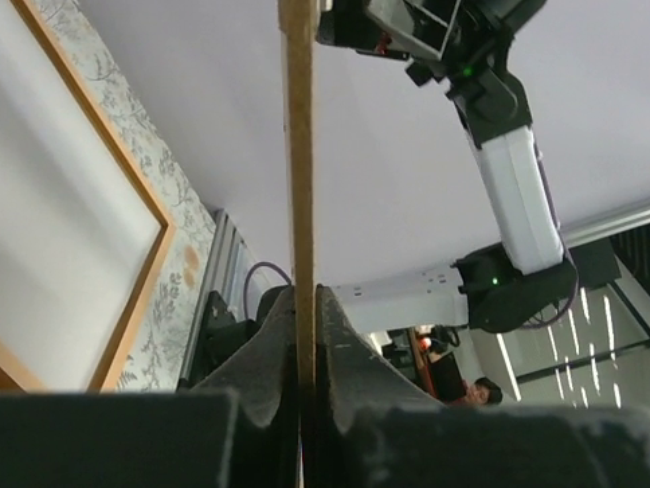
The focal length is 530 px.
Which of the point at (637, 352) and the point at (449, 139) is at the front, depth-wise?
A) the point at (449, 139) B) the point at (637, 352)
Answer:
A
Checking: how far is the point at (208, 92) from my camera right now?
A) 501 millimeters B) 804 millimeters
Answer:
B
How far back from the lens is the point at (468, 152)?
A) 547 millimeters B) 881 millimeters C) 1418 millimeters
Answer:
B
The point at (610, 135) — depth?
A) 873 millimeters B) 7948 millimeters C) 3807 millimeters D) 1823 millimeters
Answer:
A
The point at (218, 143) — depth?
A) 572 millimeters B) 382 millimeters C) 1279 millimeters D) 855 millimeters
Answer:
D
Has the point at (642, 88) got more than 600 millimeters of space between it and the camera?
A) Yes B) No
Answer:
A
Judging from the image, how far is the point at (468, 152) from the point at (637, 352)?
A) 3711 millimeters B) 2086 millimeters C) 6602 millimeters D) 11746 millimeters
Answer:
A
